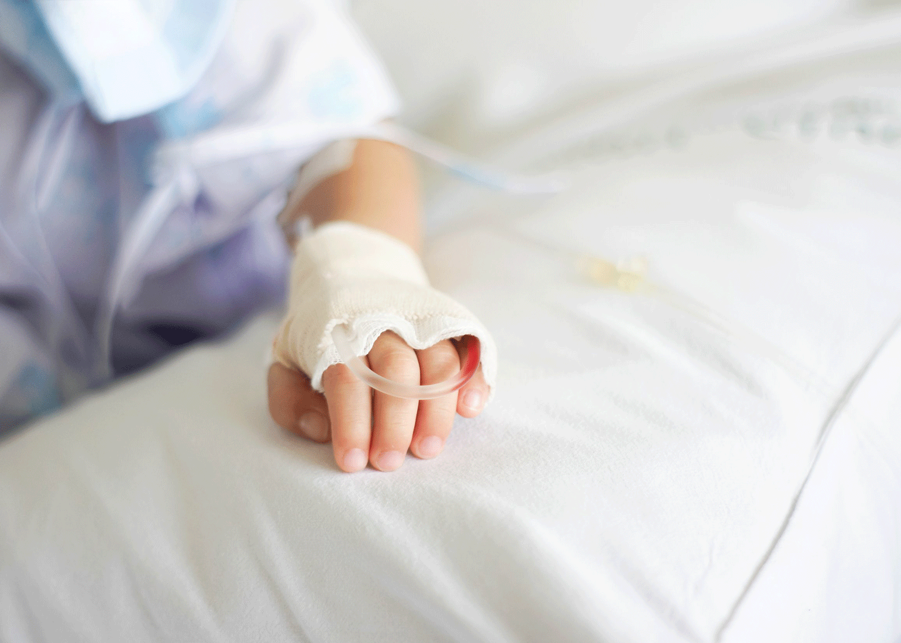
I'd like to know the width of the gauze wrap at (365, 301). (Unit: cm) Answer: 6.2
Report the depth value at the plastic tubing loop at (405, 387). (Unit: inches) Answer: 10.2
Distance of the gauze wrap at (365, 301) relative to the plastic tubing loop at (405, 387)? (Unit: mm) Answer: 32
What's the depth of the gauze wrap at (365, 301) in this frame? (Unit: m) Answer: 0.276
